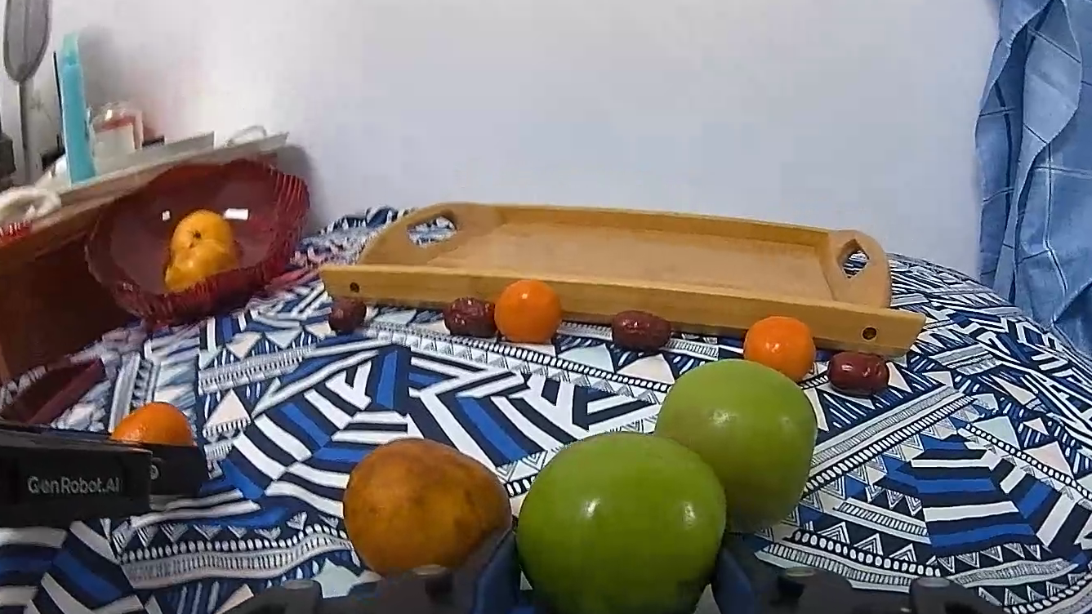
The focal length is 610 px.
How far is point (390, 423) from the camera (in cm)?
25.8
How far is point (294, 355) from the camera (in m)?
0.32
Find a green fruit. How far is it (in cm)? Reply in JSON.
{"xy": [621, 524], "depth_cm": 12.1}
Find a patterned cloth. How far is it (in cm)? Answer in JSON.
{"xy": [997, 469], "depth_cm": 23.4}
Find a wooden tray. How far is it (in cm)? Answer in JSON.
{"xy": [756, 270], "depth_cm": 44.5}
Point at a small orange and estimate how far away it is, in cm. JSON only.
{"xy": [779, 344], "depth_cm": 28.0}
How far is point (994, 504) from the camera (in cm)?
21.2
